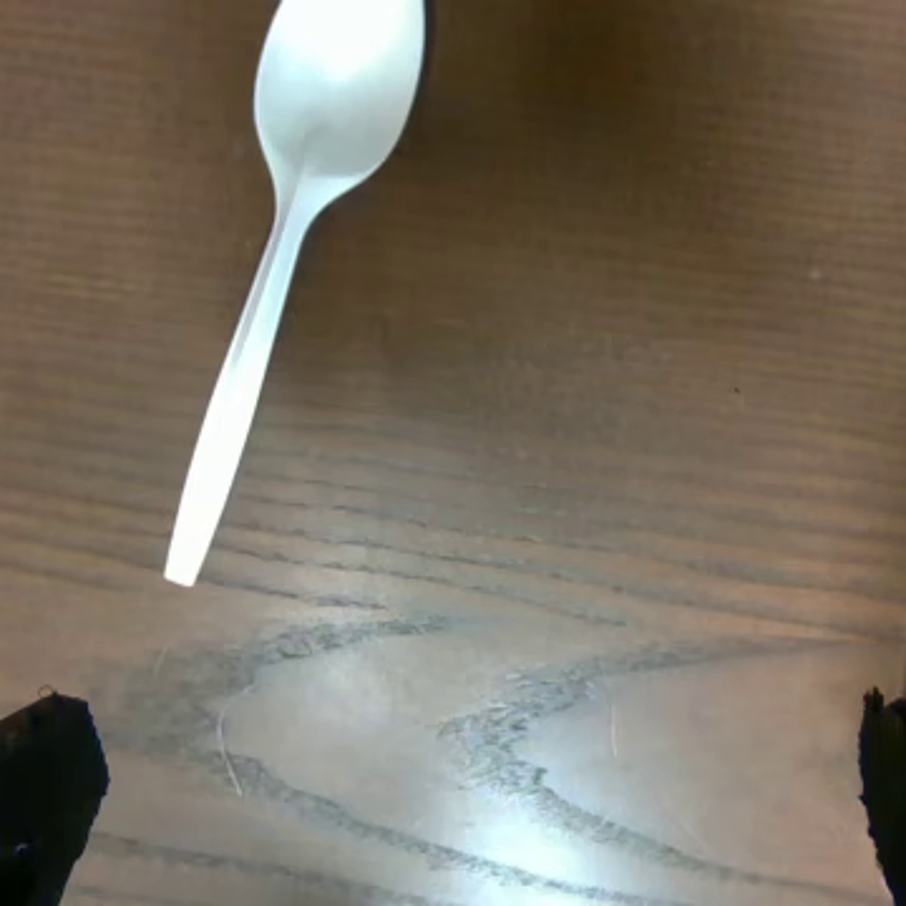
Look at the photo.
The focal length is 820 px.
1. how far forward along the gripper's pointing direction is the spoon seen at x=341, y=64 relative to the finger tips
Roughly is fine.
Along the gripper's pointing direction, the spoon seen at x=341, y=64 lies ahead of the fingertips by 149 millimetres.
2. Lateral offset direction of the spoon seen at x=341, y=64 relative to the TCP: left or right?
To bring the tool in line with the spoon seen at x=341, y=64, nudge it left.
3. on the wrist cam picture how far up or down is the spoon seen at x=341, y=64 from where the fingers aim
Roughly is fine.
The gripper's vertical error to the spoon seen at x=341, y=64, expressed in its own frame, is 70 millimetres up.
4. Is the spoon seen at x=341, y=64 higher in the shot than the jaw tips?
Yes.
